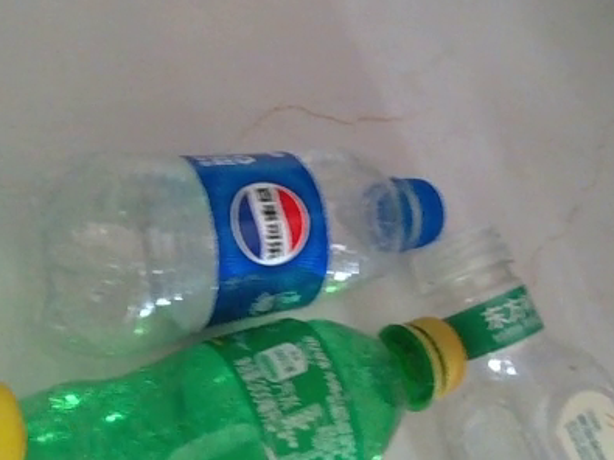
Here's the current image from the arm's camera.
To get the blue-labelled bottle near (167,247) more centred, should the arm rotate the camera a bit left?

Yes

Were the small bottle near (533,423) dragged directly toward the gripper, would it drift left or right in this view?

Left

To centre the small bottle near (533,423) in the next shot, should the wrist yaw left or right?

Right

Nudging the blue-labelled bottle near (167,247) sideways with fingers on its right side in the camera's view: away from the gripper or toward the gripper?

Away from the gripper

